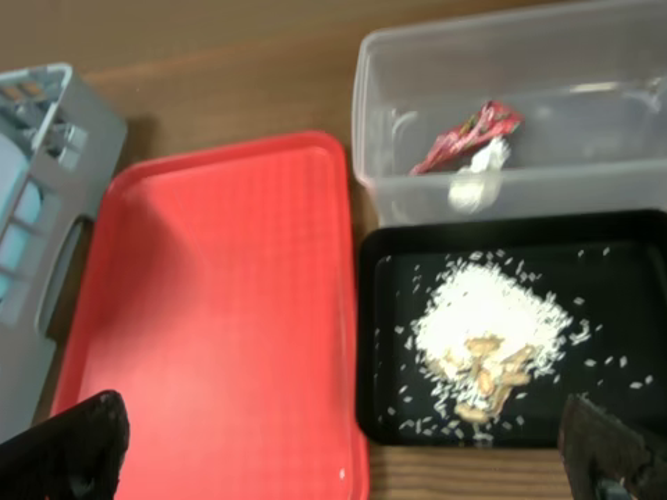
Q: camera-to-surface at [271, 477] minus camera-to-surface at [645, 171] in metres? A rough figure will do.
A: The depth gap between the surface at [645, 171] and the farther surface at [271, 477] is 0.05 m.
Q: the depth at the surface at [68, 47] in metres? A rough figure will do.
A: Along the camera's viewing axis, the surface at [68, 47] is 0.67 m out.
Q: Going by depth from the camera, is the surface at [406, 465] the nearer one relative to the surface at [53, 172]?
A: Yes.
Q: How much distance separates the camera from the surface at [353, 465] in metres? A rough figure will do.
A: The surface at [353, 465] is at a depth of 0.36 m.
Q: What's the depth of the surface at [286, 231] in this frame in metres? A rough figure will do.
A: From the viewpoint of this photo, the surface at [286, 231] is 0.48 m away.
